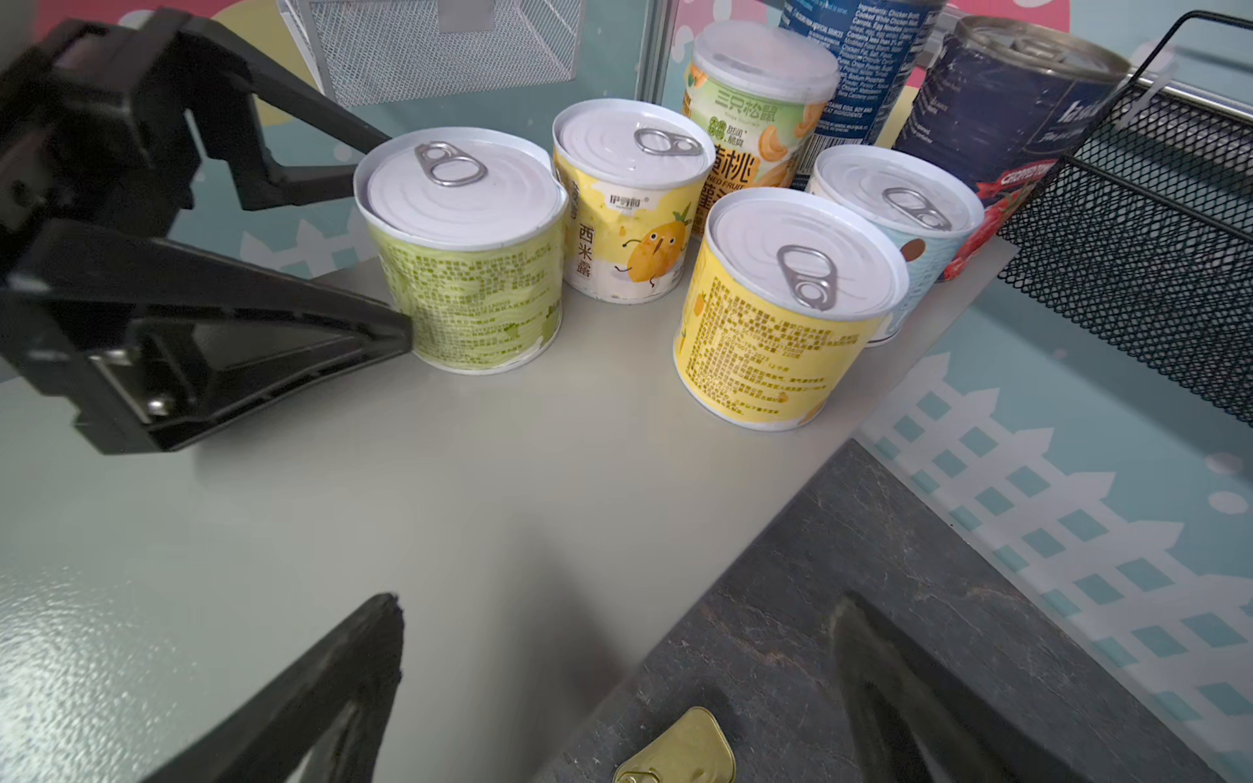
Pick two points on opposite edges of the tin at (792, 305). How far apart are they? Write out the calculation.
Physical span ≈ 9.5 cm
Edge pixels: (757, 429), (824, 199)
Span in the image = sqrt((824 - 757)^2 + (429 - 199)^2) = 240 px
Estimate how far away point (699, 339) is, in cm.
17.8
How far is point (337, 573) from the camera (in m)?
0.135
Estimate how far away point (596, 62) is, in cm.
65.1
